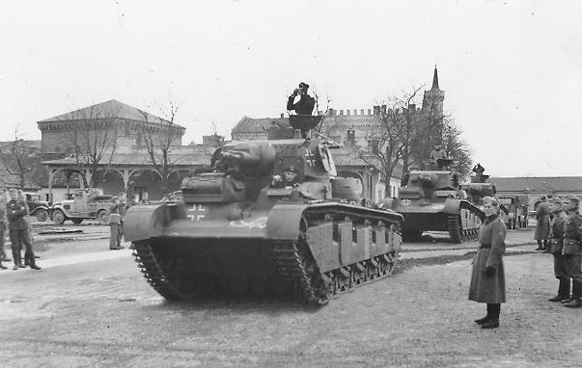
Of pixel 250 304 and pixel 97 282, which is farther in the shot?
pixel 97 282

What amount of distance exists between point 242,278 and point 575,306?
5.09 meters

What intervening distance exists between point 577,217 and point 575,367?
406cm

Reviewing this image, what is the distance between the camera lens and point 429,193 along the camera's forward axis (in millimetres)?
23188

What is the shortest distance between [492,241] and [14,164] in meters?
76.4

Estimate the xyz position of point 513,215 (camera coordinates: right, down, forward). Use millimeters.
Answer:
(11554, 1626, 36281)

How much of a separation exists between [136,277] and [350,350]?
7736 mm

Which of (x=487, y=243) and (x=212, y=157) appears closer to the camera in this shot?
(x=487, y=243)

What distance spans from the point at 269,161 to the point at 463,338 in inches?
177

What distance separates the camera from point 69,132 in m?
67.8

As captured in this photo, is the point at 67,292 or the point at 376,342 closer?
the point at 376,342

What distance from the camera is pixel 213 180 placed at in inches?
406

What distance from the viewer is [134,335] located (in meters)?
8.14

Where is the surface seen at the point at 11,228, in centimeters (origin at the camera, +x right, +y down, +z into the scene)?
(-600, 96, 1502)

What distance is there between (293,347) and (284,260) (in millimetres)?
1937

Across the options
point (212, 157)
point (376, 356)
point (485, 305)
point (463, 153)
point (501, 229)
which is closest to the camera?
point (376, 356)

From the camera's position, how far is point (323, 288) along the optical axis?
398 inches

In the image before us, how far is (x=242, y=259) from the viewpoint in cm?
1038

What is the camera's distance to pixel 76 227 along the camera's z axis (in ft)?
109

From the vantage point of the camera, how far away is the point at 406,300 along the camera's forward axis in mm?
10727

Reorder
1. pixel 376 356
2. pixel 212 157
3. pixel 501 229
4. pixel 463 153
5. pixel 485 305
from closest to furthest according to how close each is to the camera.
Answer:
pixel 376 356
pixel 501 229
pixel 485 305
pixel 212 157
pixel 463 153

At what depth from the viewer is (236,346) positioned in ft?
24.7

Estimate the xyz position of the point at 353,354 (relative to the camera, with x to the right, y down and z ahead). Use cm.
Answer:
(64, 173, 711)
